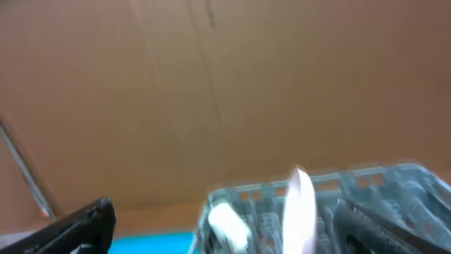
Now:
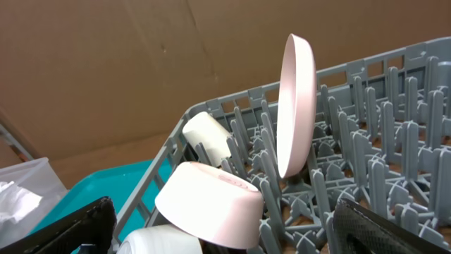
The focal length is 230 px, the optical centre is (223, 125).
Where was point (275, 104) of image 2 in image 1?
[283, 199]
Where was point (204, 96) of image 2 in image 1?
[221, 176]
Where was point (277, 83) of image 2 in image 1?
[284, 182]
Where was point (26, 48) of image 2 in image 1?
[76, 122]
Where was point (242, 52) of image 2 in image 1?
[256, 146]
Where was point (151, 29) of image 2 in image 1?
[184, 121]
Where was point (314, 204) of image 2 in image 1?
out of view
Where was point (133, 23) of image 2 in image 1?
[169, 115]
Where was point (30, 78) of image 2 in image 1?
[72, 145]
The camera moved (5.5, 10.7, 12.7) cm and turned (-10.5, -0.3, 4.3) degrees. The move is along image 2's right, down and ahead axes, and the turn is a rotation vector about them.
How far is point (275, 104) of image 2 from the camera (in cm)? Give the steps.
Same point in image 1: (283, 199)
Lens distortion: small
Without the rotation = (283, 199) rotated by (10.5, 0.3, -4.3) degrees = (286, 150)
Parallax in y = 150 - 104 = 46 px
Pixels from centre = 150 - 125 = 25 px
Depth = (focal length * move down - pixels from centre * move ahead) / parallax = (230 * 10.7 - 25 * 12.7) / 46 = (2461 - 317.5) / 46 = 2143.5 / 46 = 46.6 cm
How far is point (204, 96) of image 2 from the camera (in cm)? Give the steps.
Same point in image 1: (221, 176)
Lens distortion: small
Without the rotation = (221, 176) rotated by (10.5, 0.3, -4.3) degrees = (224, 133)
Parallax in y = 133 - 96 = 37 px
Pixels from centre = 133 - 125 = 8 px
Depth = (focal length * move down - pixels from centre * move ahead) / parallax = (230 * 10.7 - 8 * 12.7) / 37 = (2461 - 101.6) / 37 = 2359.4 / 37 = 63.8 cm
